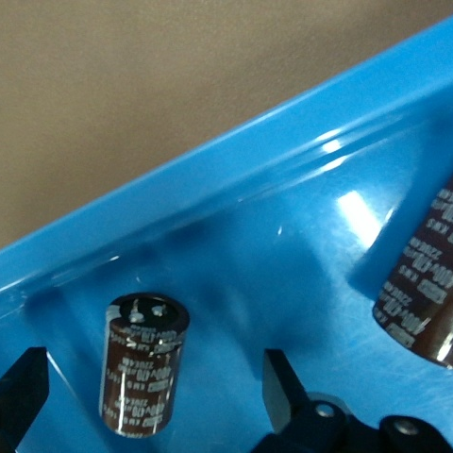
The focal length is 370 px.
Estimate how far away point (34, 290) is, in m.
0.146
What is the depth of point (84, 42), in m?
0.124
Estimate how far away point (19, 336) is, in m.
0.156
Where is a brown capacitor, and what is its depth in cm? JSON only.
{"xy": [144, 364], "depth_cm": 12.2}
